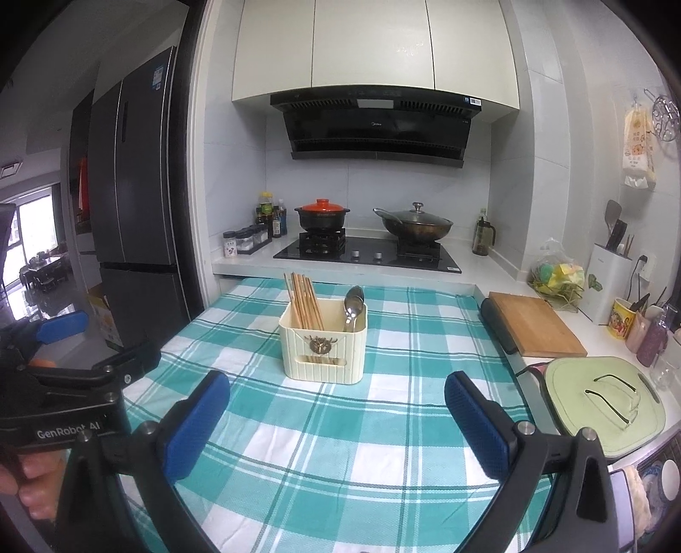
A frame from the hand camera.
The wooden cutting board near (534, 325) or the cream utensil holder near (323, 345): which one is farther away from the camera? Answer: the wooden cutting board
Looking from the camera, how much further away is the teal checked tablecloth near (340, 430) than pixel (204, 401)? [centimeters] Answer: about 30.2 cm
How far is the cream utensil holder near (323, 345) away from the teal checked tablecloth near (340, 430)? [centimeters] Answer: about 15.3 cm
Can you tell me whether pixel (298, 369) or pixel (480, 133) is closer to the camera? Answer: pixel (298, 369)
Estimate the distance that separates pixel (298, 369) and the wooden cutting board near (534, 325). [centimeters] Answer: about 58.3 cm
